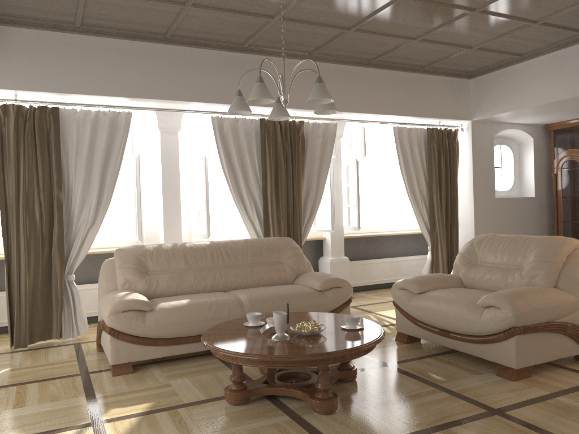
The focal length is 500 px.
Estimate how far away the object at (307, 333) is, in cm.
312.0
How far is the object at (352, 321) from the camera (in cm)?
322.9
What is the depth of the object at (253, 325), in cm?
340.7
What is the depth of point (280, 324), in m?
2.97
